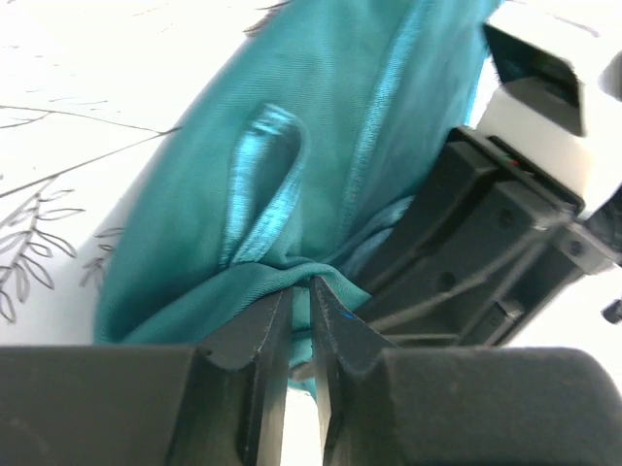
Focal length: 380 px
[request] Need the farther of the surface at x=373, y=228 and the surface at x=576, y=137 from the camera.
[reply] surface at x=373, y=228
[request] Compute the depth of the surface at x=520, y=85 in camera coordinates. (in mm) Number only.
[reply] 146
[request] depth from camera for the surface at x=158, y=164
(in mm) Number only.
[reply] 100
[request] Is the surface at x=192, y=129 or the surface at x=344, y=60 the nearer one?
[reply] surface at x=192, y=129
[request] At what distance from the camera does the surface at x=332, y=24 appear (mm)? Number only.
[reply] 131
[request] Kindly provide the distance between the surface at x=332, y=24 and the surface at x=576, y=137. (in mm) Number only.
[reply] 94
